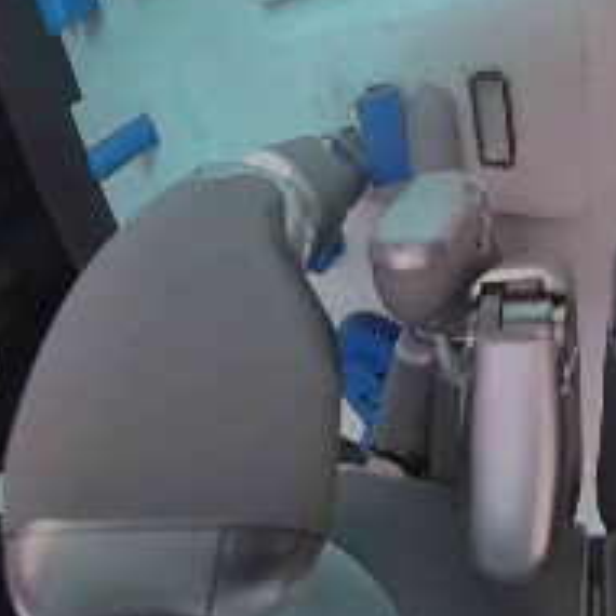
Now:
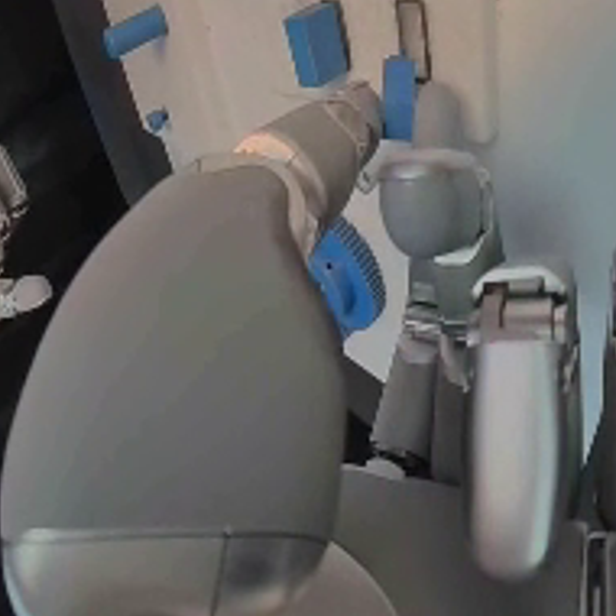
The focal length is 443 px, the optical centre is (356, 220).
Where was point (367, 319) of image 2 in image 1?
hidden
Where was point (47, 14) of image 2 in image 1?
[2, 137]
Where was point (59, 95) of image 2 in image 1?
[22, 221]
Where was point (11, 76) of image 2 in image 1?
out of view
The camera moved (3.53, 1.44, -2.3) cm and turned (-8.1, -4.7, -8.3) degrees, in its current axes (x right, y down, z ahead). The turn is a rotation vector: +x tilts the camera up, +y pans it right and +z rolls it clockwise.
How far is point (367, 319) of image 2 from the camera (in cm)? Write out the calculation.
Match in image 1: hidden, so can't triangulate
Depth by eye ~ 22.9 cm
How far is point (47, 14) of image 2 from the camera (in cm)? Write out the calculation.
Match in image 1: (2, 137)
Lens distortion: too large to triangulate
Depth by eye ~ 76.1 cm
